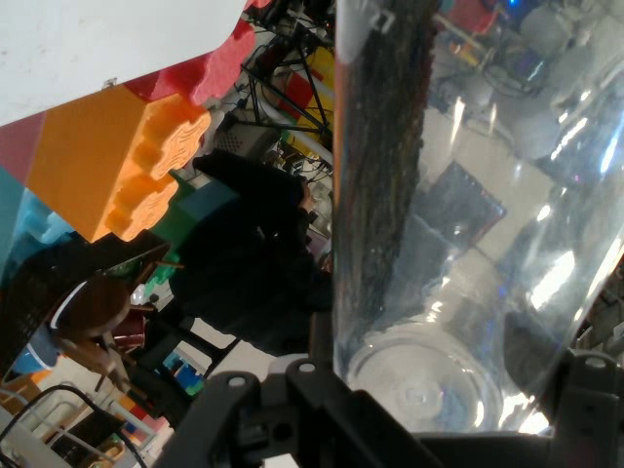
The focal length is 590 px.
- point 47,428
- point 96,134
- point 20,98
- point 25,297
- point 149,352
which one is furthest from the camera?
point 149,352

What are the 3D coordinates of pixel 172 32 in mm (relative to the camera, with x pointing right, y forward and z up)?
(-122, 520, 177)

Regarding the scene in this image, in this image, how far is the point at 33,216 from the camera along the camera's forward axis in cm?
104.5

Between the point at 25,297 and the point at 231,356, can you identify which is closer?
the point at 25,297

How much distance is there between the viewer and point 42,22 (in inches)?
14.69

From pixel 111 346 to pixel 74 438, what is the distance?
0.997 meters

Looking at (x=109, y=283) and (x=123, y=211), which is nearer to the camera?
(x=123, y=211)

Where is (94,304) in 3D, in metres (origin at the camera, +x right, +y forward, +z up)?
(-0.421, 1.150, -0.135)

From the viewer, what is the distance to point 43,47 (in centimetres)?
39.0

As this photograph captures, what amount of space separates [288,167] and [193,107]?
2.718 m

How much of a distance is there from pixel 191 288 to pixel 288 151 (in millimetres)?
1439

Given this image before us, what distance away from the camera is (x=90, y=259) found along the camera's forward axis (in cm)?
113.6

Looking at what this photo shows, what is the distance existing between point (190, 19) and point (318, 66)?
208.0 cm

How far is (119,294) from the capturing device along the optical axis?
1178 mm

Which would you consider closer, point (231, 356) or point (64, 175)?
point (64, 175)

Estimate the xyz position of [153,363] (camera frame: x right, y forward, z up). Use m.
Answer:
(-0.642, 2.411, -0.522)

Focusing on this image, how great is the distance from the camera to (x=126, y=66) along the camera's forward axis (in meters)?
0.493

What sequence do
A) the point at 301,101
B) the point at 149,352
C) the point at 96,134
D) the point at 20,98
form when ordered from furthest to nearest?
1. the point at 301,101
2. the point at 149,352
3. the point at 96,134
4. the point at 20,98

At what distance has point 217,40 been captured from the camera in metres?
0.608

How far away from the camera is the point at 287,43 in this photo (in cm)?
218.8

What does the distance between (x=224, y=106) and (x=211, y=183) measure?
0.312 metres

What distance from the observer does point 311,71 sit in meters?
2.560

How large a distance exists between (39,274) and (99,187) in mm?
299
